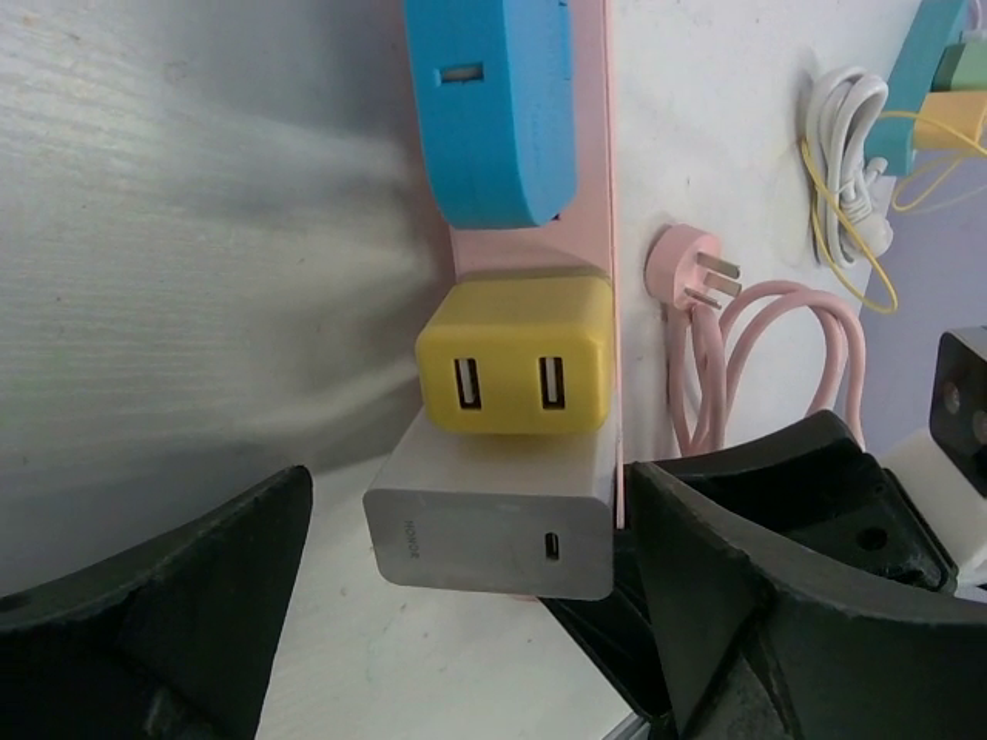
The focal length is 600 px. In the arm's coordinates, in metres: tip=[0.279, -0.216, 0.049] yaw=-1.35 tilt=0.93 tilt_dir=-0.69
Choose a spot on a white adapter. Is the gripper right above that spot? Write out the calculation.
White adapter: at (495, 515)
Spot straight below the gripper: (470, 474)
Error right in the picture ≈ -0.014 m, ignoring height (the point only appears right of the landing spot because of the viewpoint)
Error up in the picture ≈ 0.004 m
Picture right, in the arm's axes = (cos(yaw), sin(yaw)) = (cos(-1.35), sin(-1.35)) = (0.219, -0.976)
Picture up, in the arm's axes = (-sin(yaw), cos(yaw)) = (0.976, 0.219)
Move = error right · picture right + error up · picture up = -0.014 · (0.219, -0.976) + 0.004 · (0.976, 0.219) = (0.001, 0.015) m
Target = tip + move = (0.279, -0.216) + (0.001, 0.015) = (0.280, -0.201) m
Length of the move = √(0.001² + 0.015²) = 0.015 m
Lined up (within 0.02 m)? 0.015 < 0.02, so yes
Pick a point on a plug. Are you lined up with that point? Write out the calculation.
Plug: at (683, 269)
Spot straight below the gripper: (470, 474)
Error right in the picture ≈ 0.155 m
Error up in the picture ≈ 0.031 m
Picture right, in the arm's axes = (cos(yaw), sin(yaw)) = (cos(-1.35), sin(-1.35)) = (0.219, -0.976)
Picture up, in the arm's axes = (-sin(yaw), cos(yaw)) = (0.976, 0.219)
Move = error right · picture right + error up · picture up = 0.155 · (0.219, -0.976) + 0.031 · (0.976, 0.219) = (0.064, -0.144) m
Target = tip + move = (0.279, -0.216) + (0.064, -0.144) = (0.343, -0.360) m
Length of the move = √(0.064² + (-0.144)²) = 0.158 m
Lined up (within 0.02 m)? 0.158 ≥ 0.02, so no
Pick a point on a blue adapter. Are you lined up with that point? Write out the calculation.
Blue adapter: at (491, 60)
Spot straight below the gripper: (470, 474)
Error right in the picture ≈ -0.016 m, ignoring height (the point only appears right of the landing spot because of the viewpoint)
Error up in the picture ≈ 0.087 m
Picture right, in the arm's axes = (cos(yaw), sin(yaw)) = (cos(-1.35), sin(-1.35)) = (0.219, -0.976)
Picture up, in the arm's axes = (-sin(yaw), cos(yaw)) = (0.976, 0.219)
Move = error right · picture right + error up · picture up = -0.016 · (0.219, -0.976) + 0.087 · (0.976, 0.219) = (0.081, 0.035) m
Target = tip + move = (0.279, -0.216) + (0.081, 0.035) = (0.360, -0.181) m
Length of the move = √(0.081² + 0.035²) = 0.088 m
Lined up (within 0.02 m)? 0.088 ≥ 0.02, so no
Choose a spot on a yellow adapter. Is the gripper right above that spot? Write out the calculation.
Yellow adapter: at (515, 347)
Spot straight below the gripper: (470, 474)
Error right in the picture ≈ -0.006 m, ignoring height (the point only appears right of the landing spot because of the viewpoint)
Error up in the picture ≈ 0.037 m
Picture right, in the arm's axes = (cos(yaw), sin(yaw)) = (cos(-1.35), sin(-1.35)) = (0.219, -0.976)
Picture up, in the arm's axes = (-sin(yaw), cos(yaw)) = (0.976, 0.219)
Move = error right · picture right + error up · picture up = -0.006 · (0.219, -0.976) + 0.037 · (0.976, 0.219) = (0.035, 0.014) m
Target = tip + move = (0.279, -0.216) + (0.035, 0.014) = (0.314, -0.202) m
Length of the move = √(0.035² + 0.014²) = 0.038 m
Lined up (within 0.02 m)? 0.038 ≥ 0.02, so no
